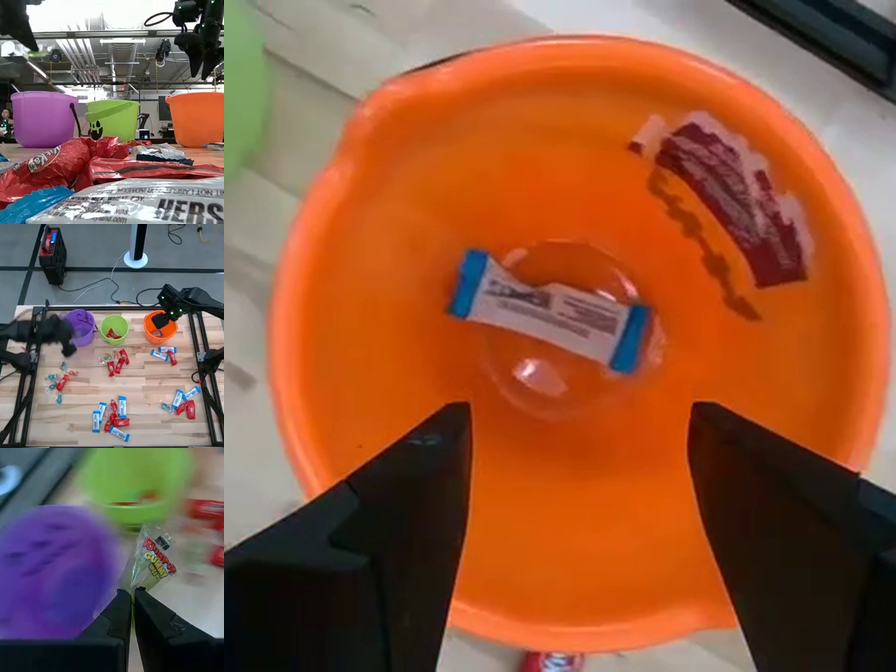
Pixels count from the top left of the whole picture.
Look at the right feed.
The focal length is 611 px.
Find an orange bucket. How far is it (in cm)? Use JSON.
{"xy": [803, 243], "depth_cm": 17.5}
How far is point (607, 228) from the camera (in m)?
0.270
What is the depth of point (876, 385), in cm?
16.2
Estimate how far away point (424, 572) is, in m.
0.072
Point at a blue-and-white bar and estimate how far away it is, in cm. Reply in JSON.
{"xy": [555, 313], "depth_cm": 28.2}
